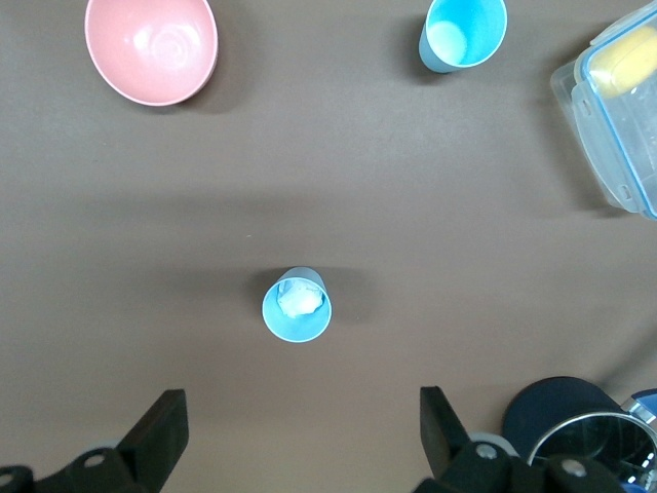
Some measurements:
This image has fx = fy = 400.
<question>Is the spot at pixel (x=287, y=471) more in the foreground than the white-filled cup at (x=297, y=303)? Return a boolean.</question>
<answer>false</answer>
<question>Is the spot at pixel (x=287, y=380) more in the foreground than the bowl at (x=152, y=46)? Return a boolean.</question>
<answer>false</answer>
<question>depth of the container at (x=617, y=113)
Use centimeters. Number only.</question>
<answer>40.2</answer>
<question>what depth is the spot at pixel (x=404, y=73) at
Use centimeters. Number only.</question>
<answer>45.7</answer>
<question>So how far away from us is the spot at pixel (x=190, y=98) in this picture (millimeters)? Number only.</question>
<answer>465</answer>
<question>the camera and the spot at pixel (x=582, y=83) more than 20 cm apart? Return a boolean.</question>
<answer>true</answer>
